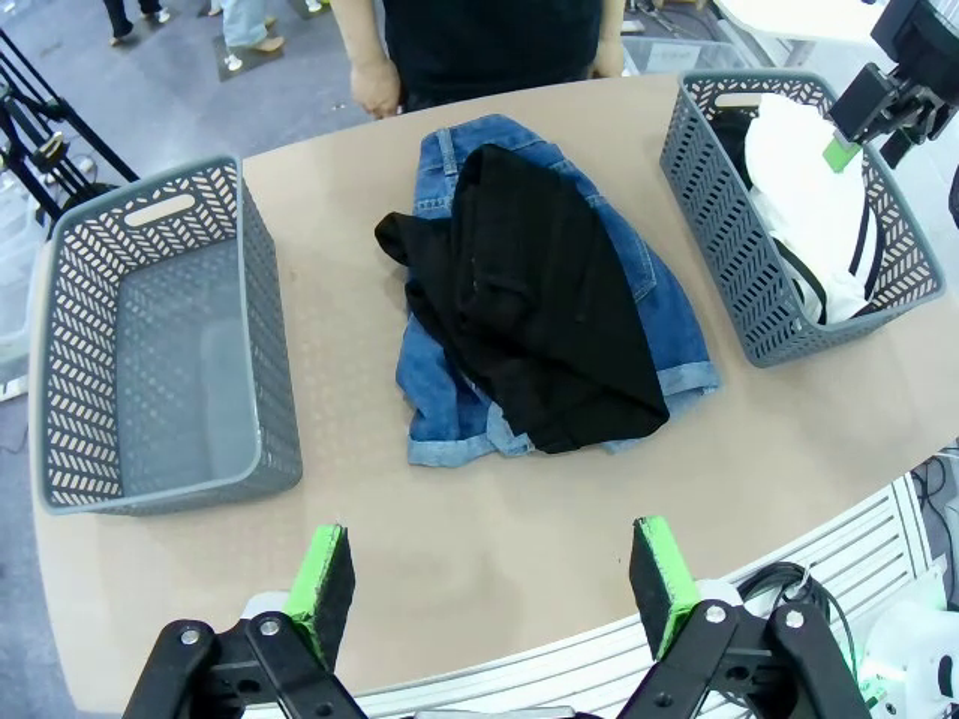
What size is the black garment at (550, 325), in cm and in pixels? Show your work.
Actual size ~ 26.6 cm
Edges: (454, 196), (633, 436)
Size in the image = sqrt((633 - 454)**2 + (436 - 196)**2) = 299 px
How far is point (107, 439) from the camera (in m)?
0.452
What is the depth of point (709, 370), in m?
0.476
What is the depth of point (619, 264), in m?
0.474
